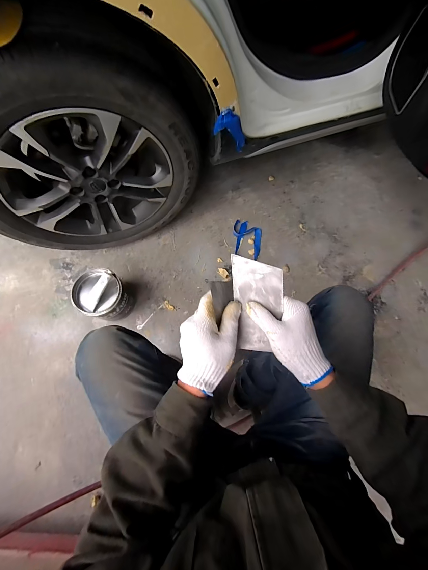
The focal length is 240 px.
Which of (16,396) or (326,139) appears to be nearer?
(16,396)

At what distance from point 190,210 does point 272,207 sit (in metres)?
0.342

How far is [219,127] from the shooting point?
575 millimetres

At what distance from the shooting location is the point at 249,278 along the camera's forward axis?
0.354m

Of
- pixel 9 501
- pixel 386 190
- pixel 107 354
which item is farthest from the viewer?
pixel 386 190

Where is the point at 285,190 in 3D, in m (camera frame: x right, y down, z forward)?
(0.306, -0.407, 1.029)

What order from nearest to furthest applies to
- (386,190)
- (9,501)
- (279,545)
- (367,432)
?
(279,545) < (367,432) < (9,501) < (386,190)

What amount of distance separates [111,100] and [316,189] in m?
0.850

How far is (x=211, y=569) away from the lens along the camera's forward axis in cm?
22.1

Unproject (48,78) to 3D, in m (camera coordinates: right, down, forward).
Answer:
(-0.277, -0.345, 0.398)

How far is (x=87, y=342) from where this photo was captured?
0.447 m

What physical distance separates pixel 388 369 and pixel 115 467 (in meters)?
0.910

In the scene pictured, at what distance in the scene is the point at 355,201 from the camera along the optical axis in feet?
3.328

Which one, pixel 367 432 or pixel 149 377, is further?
pixel 149 377

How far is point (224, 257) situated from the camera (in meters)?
0.938

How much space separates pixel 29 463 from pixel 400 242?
1496 millimetres

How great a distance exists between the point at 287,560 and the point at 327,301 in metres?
0.401

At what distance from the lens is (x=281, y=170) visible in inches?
41.60

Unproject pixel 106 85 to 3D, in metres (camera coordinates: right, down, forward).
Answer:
(-0.194, -0.361, 0.432)

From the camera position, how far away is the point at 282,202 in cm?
101.0

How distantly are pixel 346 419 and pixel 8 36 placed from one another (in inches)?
28.34

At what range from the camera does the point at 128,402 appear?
42.0cm

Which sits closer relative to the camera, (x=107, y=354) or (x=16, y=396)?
(x=107, y=354)
